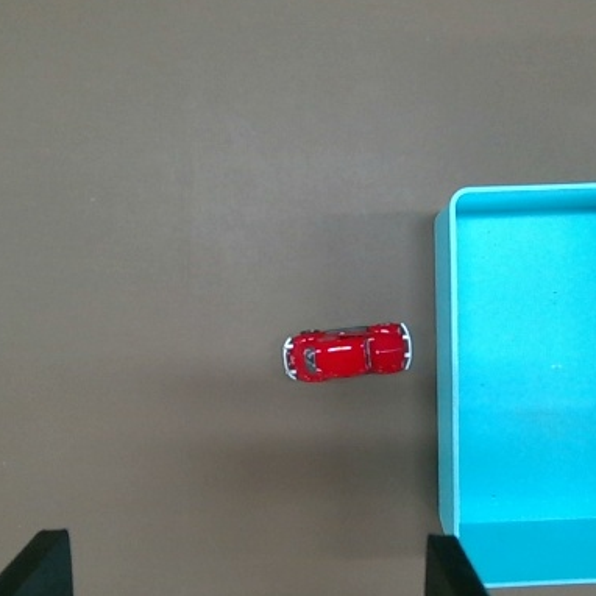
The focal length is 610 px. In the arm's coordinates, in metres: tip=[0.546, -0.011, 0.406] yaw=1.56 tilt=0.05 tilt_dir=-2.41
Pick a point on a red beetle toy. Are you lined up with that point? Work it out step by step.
Red beetle toy: at (375, 350)
Going straight down, the gripper lands at: (291, 362)
Offset right in the picture ≈ 0.073 m
Offset up in the picture ≈ 0.012 m
Picture right, in the arm's axes = (cos(yaw), sin(yaw)) = (cos(1.56), sin(1.56)) = (0.011, 1.000)
Picture up, in the arm's axes = (-sin(yaw), cos(yaw)) = (-1.000, 0.011)
Move = offset right × picture right + offset up × picture up = 0.073 × (0.011, 1.000) + 0.012 × (-1.000, 0.011) = (-0.011, 0.073) m
New position = tip + move = (0.546, -0.011) + (-0.011, 0.073) = (0.535, 0.062) m
Distance to move = √((-0.011)² + 0.073²) = 0.074 m
Lined up (within 0.02 m)? 0.074 ≥ 0.02, so no
